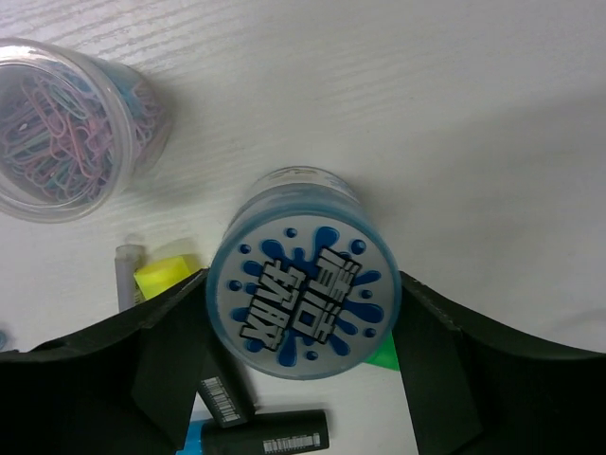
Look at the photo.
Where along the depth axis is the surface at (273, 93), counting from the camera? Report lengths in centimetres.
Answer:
Roughly 16.6 cm.
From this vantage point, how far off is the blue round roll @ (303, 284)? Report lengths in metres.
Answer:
Roughly 0.116 m.
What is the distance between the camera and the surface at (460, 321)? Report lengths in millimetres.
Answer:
Roughly 89 mm.
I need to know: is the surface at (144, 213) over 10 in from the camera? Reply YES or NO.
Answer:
NO.
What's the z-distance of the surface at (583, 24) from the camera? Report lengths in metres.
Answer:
Roughly 0.159 m.
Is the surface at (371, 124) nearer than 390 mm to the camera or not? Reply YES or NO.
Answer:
YES.
